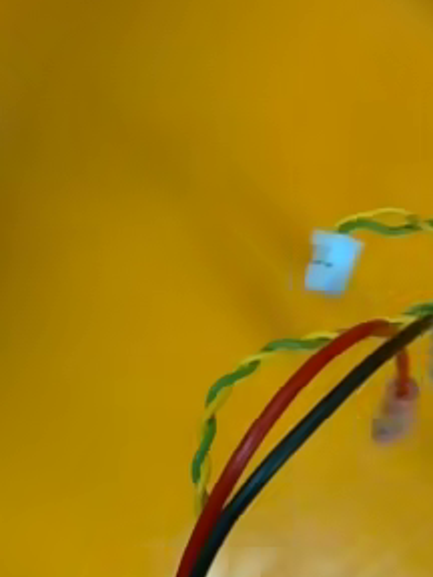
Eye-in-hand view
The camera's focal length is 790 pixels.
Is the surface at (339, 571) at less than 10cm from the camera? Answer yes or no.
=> no
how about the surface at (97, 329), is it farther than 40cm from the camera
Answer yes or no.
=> no
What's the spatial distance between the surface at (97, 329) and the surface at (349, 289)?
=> 5.4cm
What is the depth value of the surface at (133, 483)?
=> 18.1cm
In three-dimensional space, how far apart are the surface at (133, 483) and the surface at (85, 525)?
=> 1.8cm
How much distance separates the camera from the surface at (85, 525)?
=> 18.6cm
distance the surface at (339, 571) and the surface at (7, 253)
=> 10.7cm
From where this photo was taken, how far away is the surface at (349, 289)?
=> 16.3cm
